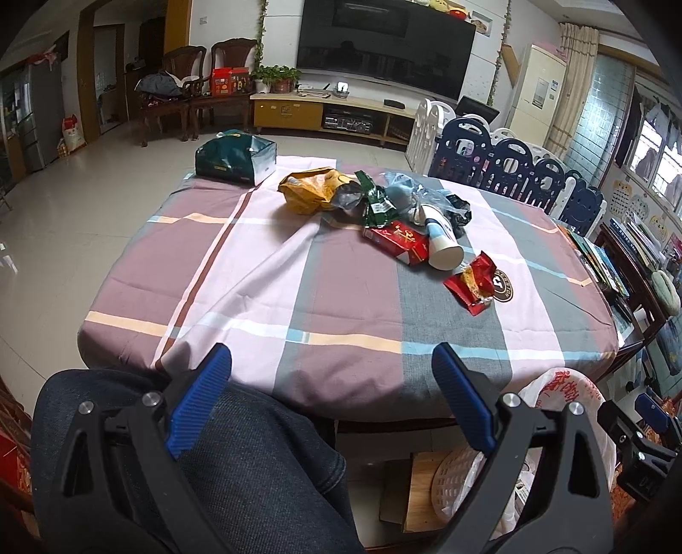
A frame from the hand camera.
- Depth comparison between the surface at [177, 159] and the green box at [235, 158]: which is farther?
- the surface at [177, 159]
- If I'm looking through this camera, how far away is the yellow bag at [313, 189]? Report lengths in m. No need to be exact.
- 0.36 meters
- In terms of distance to the camera, which is greater: the surface at [227, 82] or the tipped paper cup at [443, 243]?
- the surface at [227, 82]
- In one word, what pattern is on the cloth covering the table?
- Plaid
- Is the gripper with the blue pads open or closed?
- It is open
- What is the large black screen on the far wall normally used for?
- Watching television
- What's the camera depth reading for the surface at [175, 355]? Report lengths in m. No need to be exact.
- 0.21 meters
